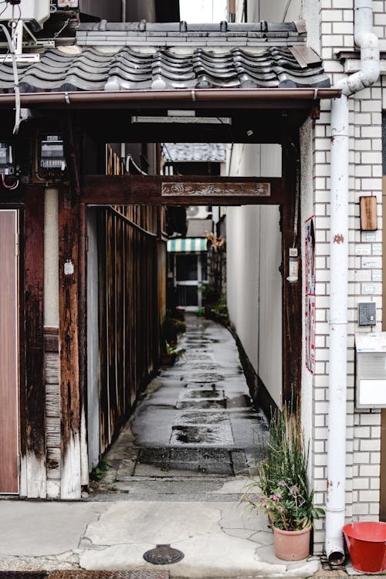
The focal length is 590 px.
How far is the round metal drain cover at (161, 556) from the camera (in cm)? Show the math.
Edge pixels: (142, 557), (184, 554)
Real span ≈ 34.4 cm
Apparent span = √((184 - 142)² + (557 - 554)²) = 42 px
Depth = focal length · real span / apparent span = 590 · 34.4 / 42 = 483.2 cm
